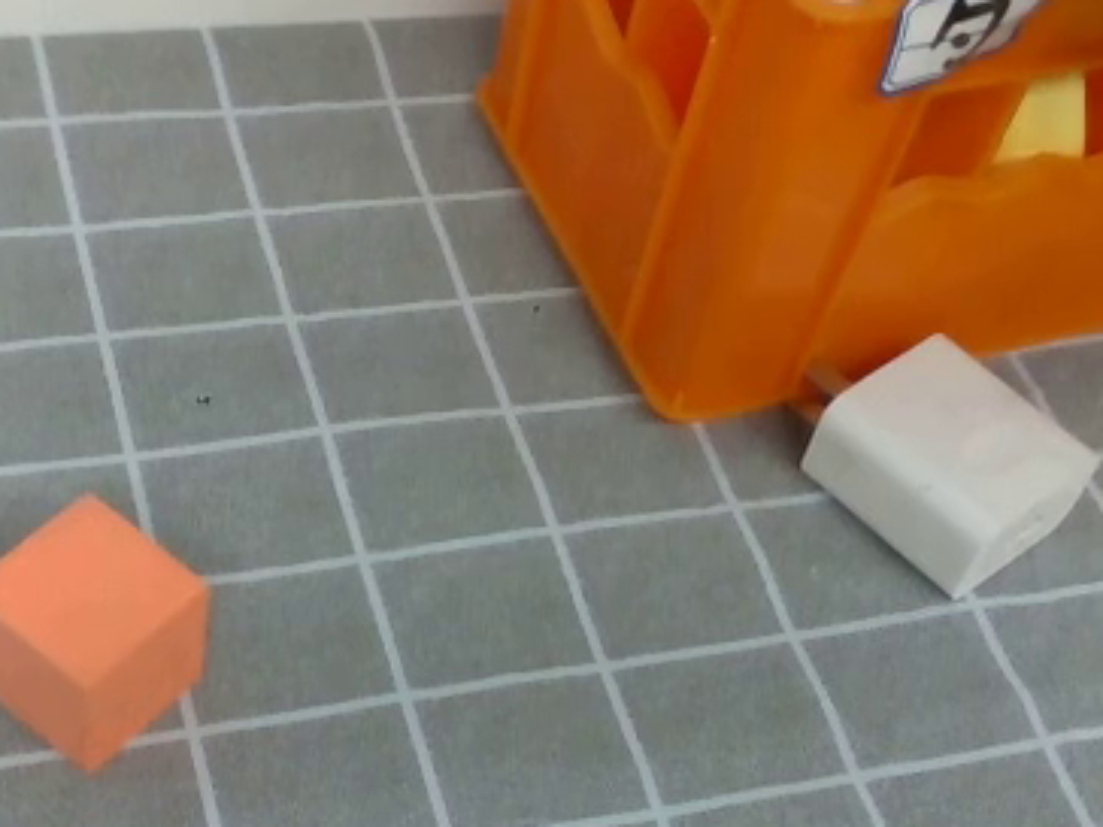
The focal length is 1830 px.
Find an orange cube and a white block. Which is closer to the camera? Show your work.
Orange cube: pixel (95, 634), depth ≈ 37.7 cm
White block: pixel (928, 446), depth ≈ 45.2 cm
Compare the depths: 37.7 < 45.2
Answer: orange cube
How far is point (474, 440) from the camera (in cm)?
47.2
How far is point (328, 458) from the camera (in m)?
0.461
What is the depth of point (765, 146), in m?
0.406
